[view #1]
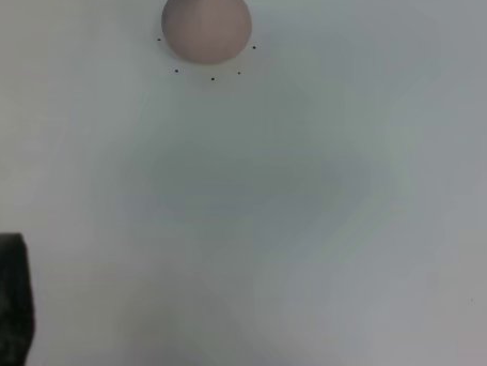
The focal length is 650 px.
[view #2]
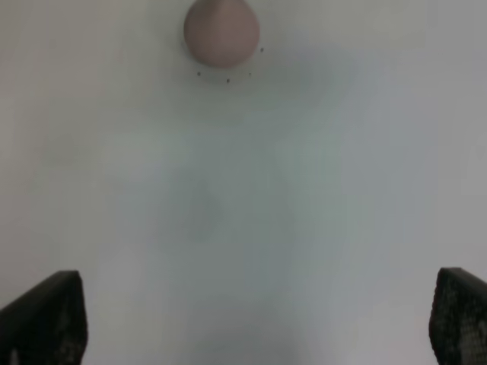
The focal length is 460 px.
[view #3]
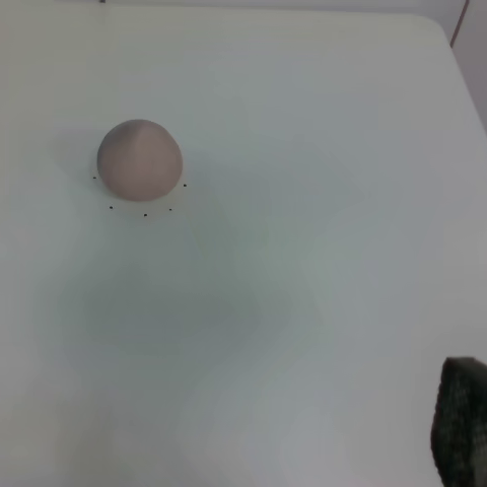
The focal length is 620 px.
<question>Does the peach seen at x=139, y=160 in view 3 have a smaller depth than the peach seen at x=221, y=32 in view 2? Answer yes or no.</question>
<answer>No</answer>
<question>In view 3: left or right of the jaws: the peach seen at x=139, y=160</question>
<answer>left</answer>
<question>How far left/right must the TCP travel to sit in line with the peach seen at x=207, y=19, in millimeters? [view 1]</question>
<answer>left by 26</answer>
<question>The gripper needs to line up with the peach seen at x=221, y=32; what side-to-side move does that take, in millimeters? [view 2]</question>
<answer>left by 13</answer>
